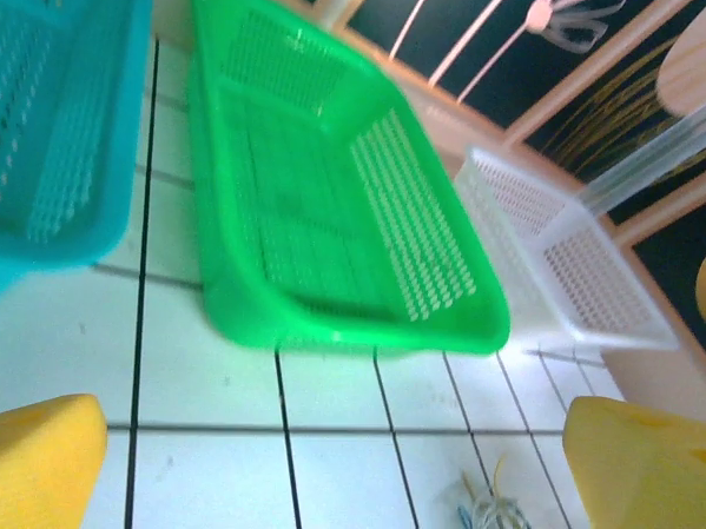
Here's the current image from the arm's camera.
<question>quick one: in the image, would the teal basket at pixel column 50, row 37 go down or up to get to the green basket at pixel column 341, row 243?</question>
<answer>Down</answer>
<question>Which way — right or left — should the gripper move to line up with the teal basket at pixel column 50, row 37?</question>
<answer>Left</answer>
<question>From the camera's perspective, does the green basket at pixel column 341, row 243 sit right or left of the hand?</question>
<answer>Right</answer>
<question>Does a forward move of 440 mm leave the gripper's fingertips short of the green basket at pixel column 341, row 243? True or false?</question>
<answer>False</answer>
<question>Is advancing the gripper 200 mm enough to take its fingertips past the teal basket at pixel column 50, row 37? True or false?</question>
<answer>False</answer>
